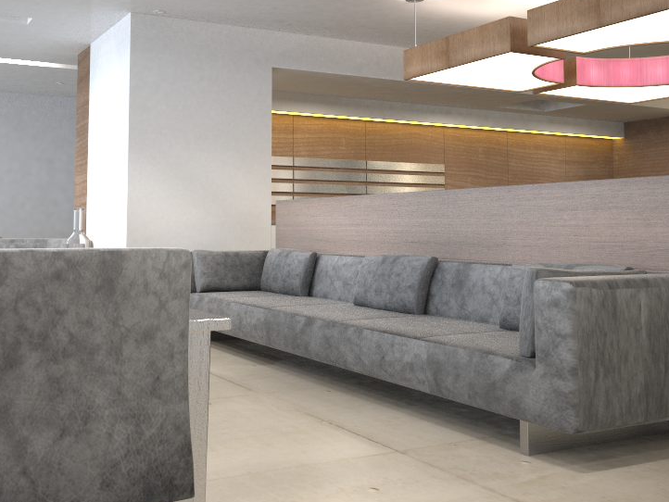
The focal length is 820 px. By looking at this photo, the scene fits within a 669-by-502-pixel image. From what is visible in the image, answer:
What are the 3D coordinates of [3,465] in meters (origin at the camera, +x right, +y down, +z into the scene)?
(-0.44, 0.29, 1.11)

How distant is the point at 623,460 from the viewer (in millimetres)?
2951

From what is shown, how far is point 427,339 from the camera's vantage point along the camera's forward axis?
3.43m

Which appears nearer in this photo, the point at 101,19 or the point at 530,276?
the point at 530,276

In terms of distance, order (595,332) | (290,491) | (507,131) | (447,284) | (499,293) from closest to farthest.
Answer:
(290,491) → (595,332) → (499,293) → (447,284) → (507,131)

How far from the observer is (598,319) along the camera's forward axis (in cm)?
279

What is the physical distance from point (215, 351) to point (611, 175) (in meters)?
7.27

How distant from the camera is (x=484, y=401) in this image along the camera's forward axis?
3.10 m

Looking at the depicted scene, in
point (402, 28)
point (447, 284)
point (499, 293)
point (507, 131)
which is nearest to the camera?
point (499, 293)

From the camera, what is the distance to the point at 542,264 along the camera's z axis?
3.65m

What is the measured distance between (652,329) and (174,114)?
14.8 feet

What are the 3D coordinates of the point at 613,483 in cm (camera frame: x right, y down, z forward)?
(87, 72, 270)

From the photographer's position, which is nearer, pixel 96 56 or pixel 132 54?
pixel 132 54

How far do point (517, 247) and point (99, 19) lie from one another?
415 centimetres

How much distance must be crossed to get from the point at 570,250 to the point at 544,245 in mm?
161

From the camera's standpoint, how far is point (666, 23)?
444 cm

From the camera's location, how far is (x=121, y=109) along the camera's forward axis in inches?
254

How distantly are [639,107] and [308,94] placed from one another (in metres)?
3.91

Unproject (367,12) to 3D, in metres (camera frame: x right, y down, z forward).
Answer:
(0.26, -1.88, 6.35)

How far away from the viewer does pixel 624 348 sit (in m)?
2.85

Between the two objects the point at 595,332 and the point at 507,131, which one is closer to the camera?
the point at 595,332

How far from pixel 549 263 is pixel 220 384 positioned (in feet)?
5.68

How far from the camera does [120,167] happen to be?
646 centimetres
